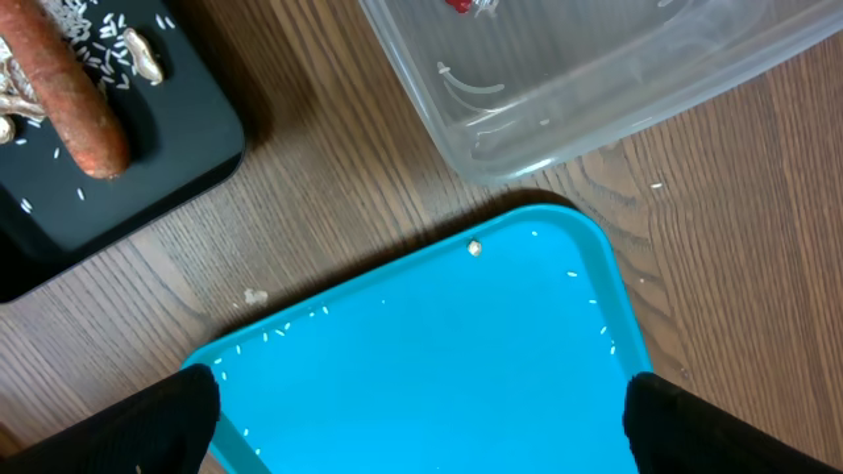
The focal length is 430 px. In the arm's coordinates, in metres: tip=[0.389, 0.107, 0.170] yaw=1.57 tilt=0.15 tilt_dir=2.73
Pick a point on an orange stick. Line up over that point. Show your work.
Orange stick: pixel (79, 98)
Going straight down, the gripper lands at: (406, 202)
Gap right in the image ≈ -0.166 m
Gap up in the image ≈ 0.061 m
Image right, in the arm's axes = (cos(yaw), sin(yaw)) = (cos(1.57), sin(1.57)) = (0.001, 1.000)
Image up, in the arm's axes = (-sin(yaw), cos(yaw)) = (-1.000, 0.001)
Move = gap right × image right + gap up × image up = -0.166 × (0.001, 1.000) + 0.061 × (-1.000, 0.001) = (-0.061, -0.166) m
Goal = tip + move = (0.389, 0.107) + (-0.061, -0.166) = (0.328, -0.059) m
Distance to move = √((-0.061)² + (-0.166)²) = 0.177 m
Lined up already (within 0.02 m)? 0.177 ≥ 0.02, so no
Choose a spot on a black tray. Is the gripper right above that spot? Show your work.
Black tray: pixel (157, 157)
Going straight down, the gripper lands at: (406, 202)
Gap right in the image ≈ -0.145 m
Gap up in the image ≈ 0.028 m
Image right, in the arm's axes = (cos(yaw), sin(yaw)) = (cos(1.57), sin(1.57)) = (0.001, 1.000)
Image up, in the arm's axes = (-sin(yaw), cos(yaw)) = (-1.000, 0.001)
Move = gap right × image right + gap up × image up = -0.145 × (0.001, 1.000) + 0.028 × (-1.000, 0.001) = (-0.028, -0.145) m
Goal = tip + move = (0.389, 0.107) + (-0.028, -0.145) = (0.361, -0.038) m
Distance to move = √((-0.028)² + (-0.145)²) = 0.148 m
Lined up (within 0.02 m)? 0.148 ≥ 0.02, so no
